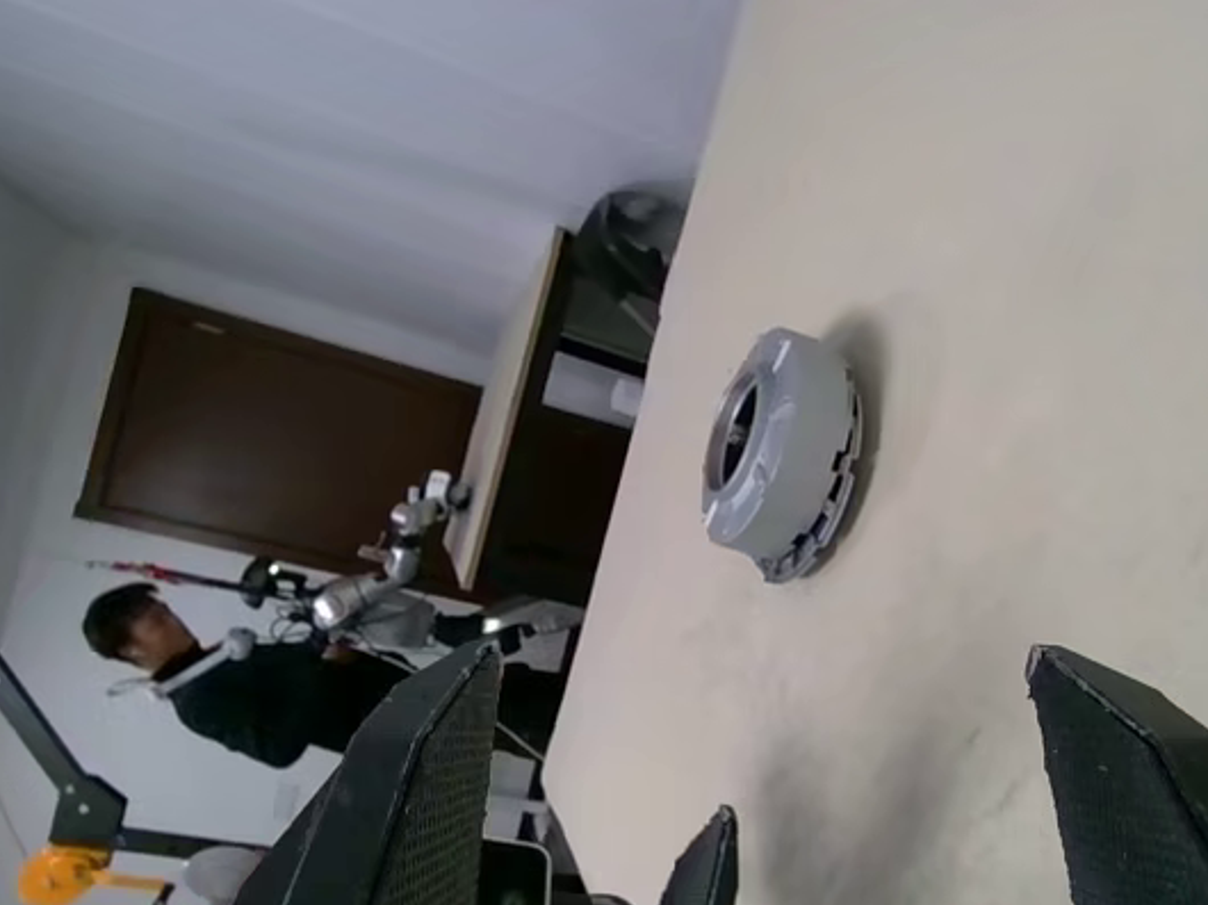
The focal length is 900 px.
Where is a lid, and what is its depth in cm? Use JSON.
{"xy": [780, 447], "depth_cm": 33.3}
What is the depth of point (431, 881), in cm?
7.7
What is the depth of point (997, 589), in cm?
24.7
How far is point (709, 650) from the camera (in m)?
0.44
